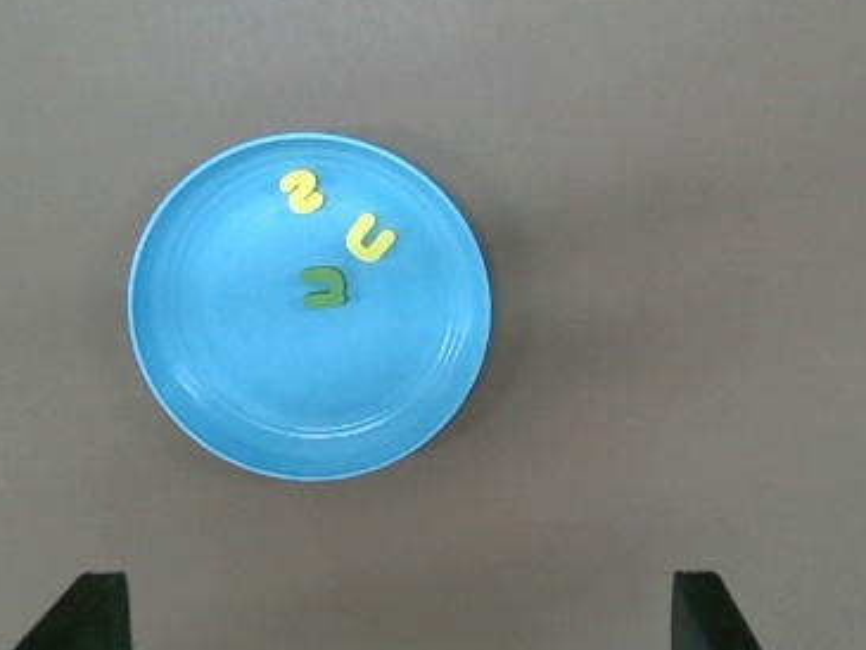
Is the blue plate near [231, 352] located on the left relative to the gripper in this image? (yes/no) Yes.
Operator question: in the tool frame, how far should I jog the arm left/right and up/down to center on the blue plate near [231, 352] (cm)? left: 12.2; down: 3.1
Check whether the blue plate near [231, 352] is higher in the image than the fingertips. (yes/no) Yes.
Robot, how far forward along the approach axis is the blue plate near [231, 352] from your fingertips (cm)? 35.8
